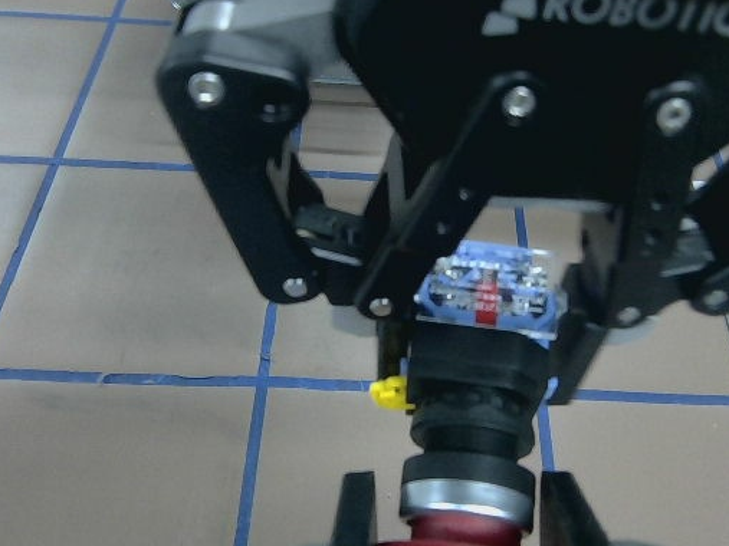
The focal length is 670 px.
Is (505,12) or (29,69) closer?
(505,12)

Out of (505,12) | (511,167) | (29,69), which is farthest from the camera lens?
(29,69)

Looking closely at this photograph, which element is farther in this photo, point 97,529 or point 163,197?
point 163,197

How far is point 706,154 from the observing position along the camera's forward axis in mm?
116

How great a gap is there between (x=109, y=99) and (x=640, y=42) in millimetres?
746

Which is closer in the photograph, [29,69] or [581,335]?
[581,335]

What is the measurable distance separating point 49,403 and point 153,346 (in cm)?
8.9

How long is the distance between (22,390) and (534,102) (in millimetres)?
563

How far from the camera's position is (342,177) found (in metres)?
0.703

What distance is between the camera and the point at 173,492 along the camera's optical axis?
1.706 feet

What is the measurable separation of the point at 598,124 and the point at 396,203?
4.5 cm

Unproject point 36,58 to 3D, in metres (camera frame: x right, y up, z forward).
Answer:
(-0.377, 0.248, 0.788)

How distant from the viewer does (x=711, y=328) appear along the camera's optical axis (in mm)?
613

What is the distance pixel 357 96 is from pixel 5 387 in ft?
1.519

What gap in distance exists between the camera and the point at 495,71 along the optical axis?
0.346ft

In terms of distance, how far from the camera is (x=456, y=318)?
0.160 meters

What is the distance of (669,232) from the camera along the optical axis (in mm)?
127

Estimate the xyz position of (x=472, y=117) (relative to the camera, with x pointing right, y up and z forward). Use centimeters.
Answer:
(1.8, 2.6, 11.1)

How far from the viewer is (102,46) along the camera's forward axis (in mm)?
805

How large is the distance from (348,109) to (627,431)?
1.484ft

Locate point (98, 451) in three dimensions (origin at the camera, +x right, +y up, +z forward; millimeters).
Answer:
(-208, -140, 536)

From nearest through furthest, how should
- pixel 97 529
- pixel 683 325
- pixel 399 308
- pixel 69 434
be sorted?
pixel 399 308
pixel 97 529
pixel 69 434
pixel 683 325

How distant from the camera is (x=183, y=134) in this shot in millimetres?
115
